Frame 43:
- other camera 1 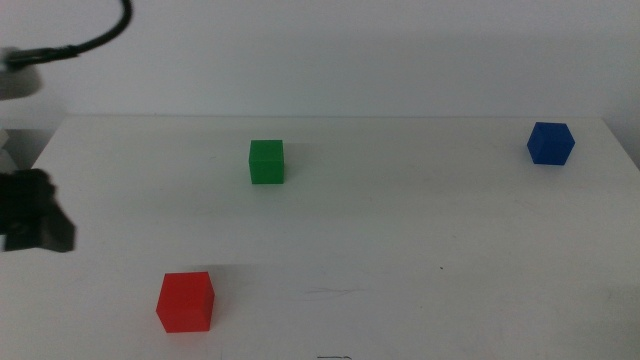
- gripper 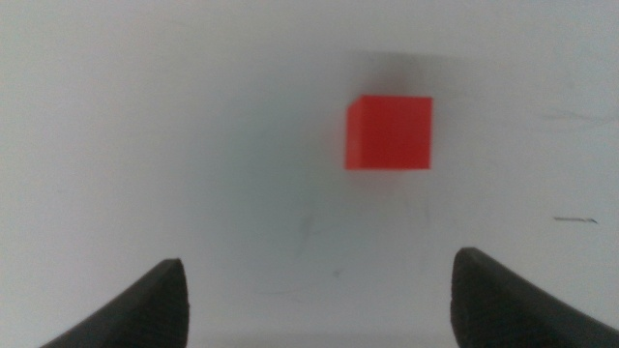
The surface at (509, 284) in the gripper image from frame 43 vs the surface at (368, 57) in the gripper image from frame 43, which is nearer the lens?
The surface at (509, 284) in the gripper image from frame 43.
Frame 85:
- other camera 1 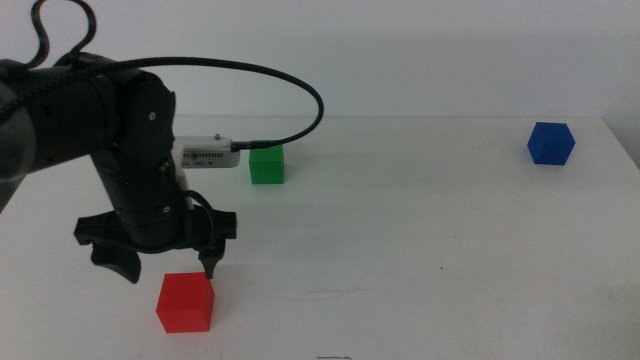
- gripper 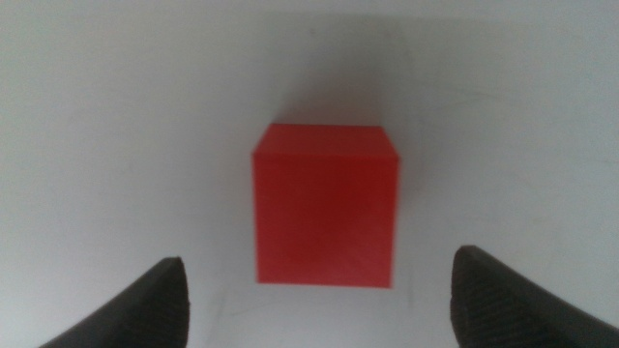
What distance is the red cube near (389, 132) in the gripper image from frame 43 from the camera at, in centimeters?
27.5 cm.
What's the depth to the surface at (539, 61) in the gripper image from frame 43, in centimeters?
34.6 cm.
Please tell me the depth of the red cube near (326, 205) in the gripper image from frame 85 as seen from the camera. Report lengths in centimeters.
14.1 cm.
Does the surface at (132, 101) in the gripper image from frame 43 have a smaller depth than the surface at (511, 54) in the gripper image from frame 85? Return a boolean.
False
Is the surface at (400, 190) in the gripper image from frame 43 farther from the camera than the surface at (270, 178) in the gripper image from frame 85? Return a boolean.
True
